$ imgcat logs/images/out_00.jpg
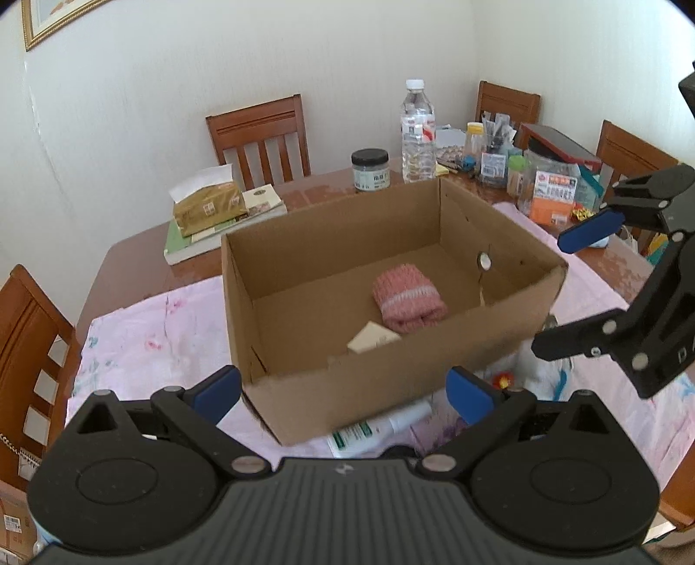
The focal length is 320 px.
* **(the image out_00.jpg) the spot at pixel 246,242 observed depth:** 14 in
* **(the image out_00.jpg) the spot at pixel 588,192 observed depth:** 25 in
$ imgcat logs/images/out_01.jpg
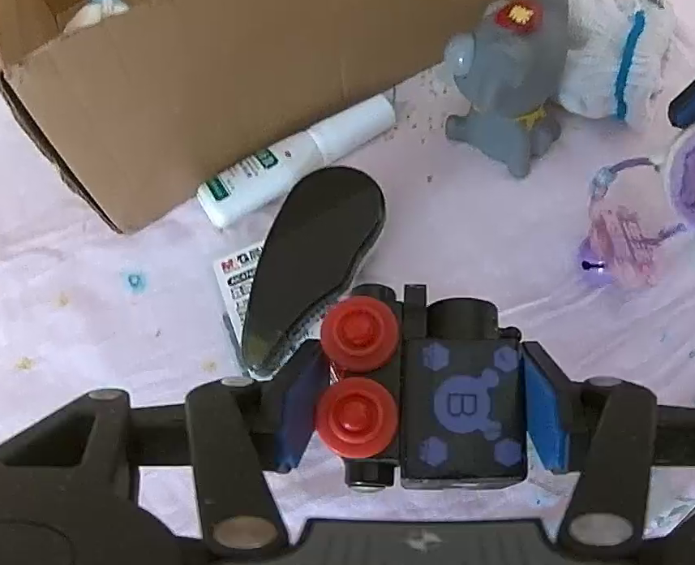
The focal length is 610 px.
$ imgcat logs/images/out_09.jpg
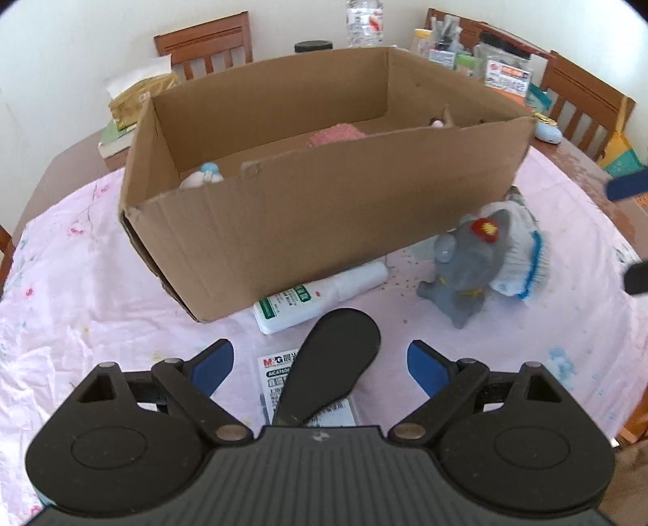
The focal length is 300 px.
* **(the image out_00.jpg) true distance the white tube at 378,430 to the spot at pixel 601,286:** 15 in
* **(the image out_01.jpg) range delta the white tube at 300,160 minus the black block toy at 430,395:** 4 in
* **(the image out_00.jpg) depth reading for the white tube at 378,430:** 10 in
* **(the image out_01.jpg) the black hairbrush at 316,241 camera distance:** 9 in
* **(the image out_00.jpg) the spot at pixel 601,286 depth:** 14 in
